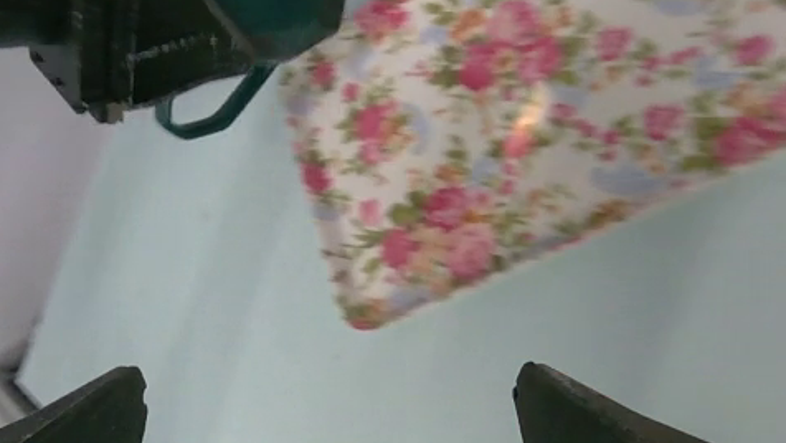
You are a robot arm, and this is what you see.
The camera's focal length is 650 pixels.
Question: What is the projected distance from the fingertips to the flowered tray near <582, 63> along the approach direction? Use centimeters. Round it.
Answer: About 25 cm.

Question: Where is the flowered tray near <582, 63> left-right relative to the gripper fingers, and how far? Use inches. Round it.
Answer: 5 in right.

